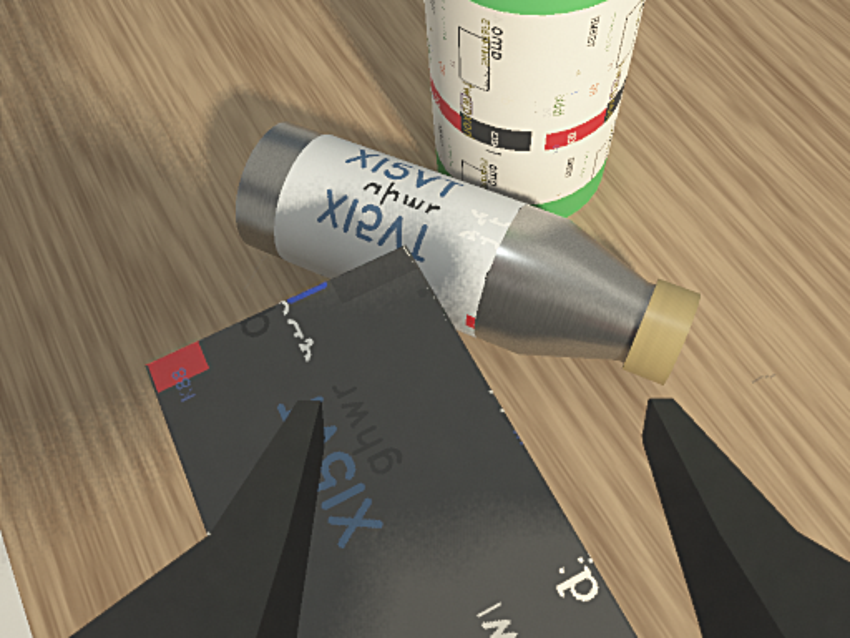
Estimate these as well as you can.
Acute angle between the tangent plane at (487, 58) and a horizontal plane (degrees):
90
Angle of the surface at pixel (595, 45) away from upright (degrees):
0
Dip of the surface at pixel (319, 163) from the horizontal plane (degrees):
2
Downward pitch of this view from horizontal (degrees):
63
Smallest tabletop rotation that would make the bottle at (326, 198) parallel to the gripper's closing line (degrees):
26
